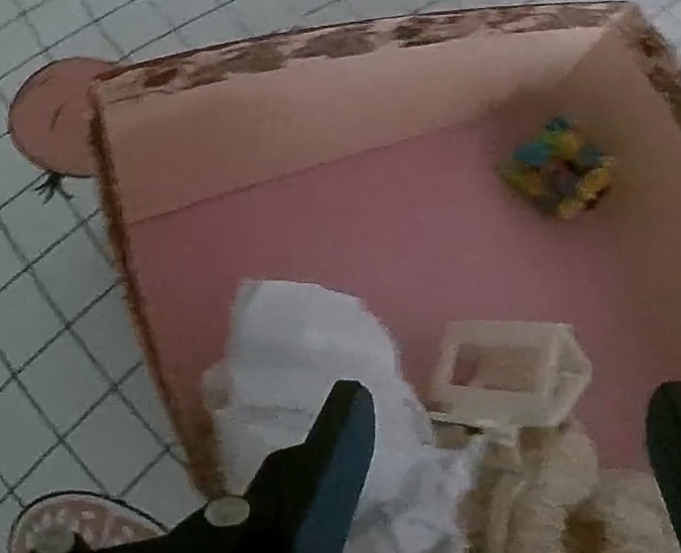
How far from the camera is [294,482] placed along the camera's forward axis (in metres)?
0.090

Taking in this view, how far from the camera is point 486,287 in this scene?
0.259 metres

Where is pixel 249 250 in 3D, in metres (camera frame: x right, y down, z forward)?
(-0.036, -0.010, 0.241)

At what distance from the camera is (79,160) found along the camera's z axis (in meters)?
0.236

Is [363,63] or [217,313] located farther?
[217,313]

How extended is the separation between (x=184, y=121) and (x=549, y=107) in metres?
0.191

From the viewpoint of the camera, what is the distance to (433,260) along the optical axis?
25.8cm

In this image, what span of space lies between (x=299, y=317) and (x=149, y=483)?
95 millimetres

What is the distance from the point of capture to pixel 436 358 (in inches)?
9.54

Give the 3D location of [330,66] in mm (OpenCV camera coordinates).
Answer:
(-6, -69, 196)

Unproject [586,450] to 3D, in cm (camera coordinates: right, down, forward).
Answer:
(8.9, 6.7, 20.8)

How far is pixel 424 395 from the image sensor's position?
0.771 ft

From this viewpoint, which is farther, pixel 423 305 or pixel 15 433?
pixel 423 305

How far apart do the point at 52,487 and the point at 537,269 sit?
0.736 feet

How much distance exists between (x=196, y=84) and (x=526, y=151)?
0.513ft

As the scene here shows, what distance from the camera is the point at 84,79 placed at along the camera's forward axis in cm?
24.9

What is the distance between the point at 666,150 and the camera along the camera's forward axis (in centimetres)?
24.0

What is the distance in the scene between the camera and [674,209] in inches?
9.70

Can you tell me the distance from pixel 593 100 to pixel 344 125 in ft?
0.405

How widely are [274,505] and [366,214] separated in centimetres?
18.4

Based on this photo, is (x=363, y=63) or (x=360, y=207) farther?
(x=360, y=207)
